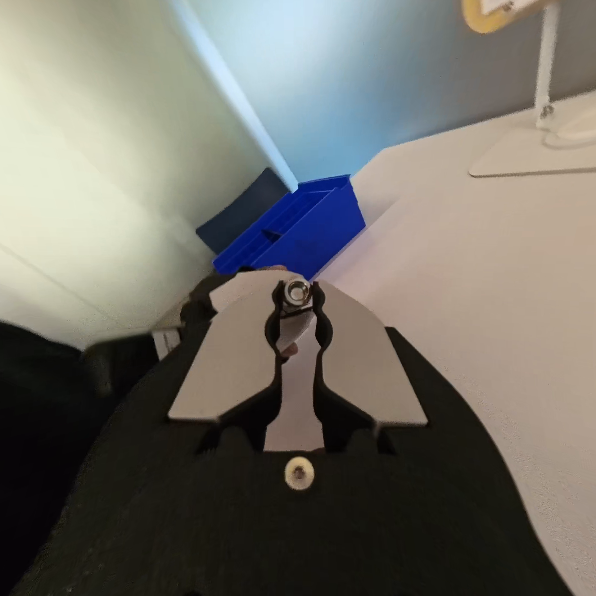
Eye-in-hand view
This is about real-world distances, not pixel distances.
Q: Based on this photo, what's the distance between the spot at pixel 216,300 and the spot at pixel 80,18?
A: ~1416 millimetres.
Q: Can you estimate how far the spot at pixel 218,305 is from the spot at pixel 105,150?
A: ~1253 millimetres.
Q: Is it the spot at pixel 17,110 or the spot at pixel 218,305 that's closer to the camera?
A: The spot at pixel 218,305.
Q: what depth is the spot at pixel 234,156 at
A: ~1254 millimetres.
Q: Kindly provide the distance between the spot at pixel 198,367 and the spot at pixel 17,110.
A: ~1450 millimetres.
